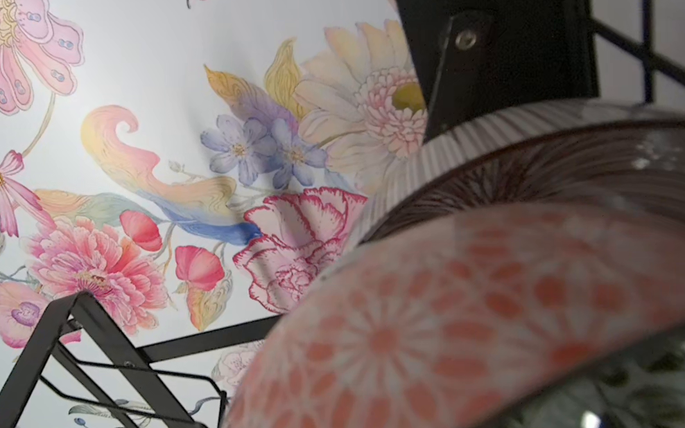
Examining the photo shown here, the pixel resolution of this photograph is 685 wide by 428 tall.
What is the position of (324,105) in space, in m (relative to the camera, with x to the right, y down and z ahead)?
(-0.014, -0.062, 0.289)

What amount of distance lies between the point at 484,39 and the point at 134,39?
0.664 feet

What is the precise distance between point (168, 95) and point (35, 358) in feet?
0.558

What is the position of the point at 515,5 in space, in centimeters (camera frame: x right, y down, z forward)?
(4.5, -5.4, 14.4)

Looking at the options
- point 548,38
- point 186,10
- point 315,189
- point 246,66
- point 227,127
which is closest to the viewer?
point 548,38

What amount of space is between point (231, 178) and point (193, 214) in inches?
1.64

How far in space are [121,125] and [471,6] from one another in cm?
22.7

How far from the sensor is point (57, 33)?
24.7 cm

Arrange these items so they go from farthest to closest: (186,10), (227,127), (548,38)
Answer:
(227,127), (186,10), (548,38)

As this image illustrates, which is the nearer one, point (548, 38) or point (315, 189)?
point (548, 38)

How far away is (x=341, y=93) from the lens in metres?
0.285

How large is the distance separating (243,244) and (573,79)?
0.784ft

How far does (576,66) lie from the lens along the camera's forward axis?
0.153 metres

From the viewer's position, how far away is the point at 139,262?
0.344 meters

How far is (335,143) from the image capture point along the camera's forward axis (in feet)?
0.994

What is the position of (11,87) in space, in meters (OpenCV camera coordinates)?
(-0.216, -0.078, 0.260)

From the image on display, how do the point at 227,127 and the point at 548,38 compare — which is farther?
the point at 227,127

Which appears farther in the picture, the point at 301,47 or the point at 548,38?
the point at 301,47

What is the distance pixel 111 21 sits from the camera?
0.815 feet

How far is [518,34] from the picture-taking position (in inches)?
5.82

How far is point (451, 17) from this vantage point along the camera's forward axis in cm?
14.5

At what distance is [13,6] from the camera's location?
23.5 centimetres

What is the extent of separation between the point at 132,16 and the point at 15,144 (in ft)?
0.421
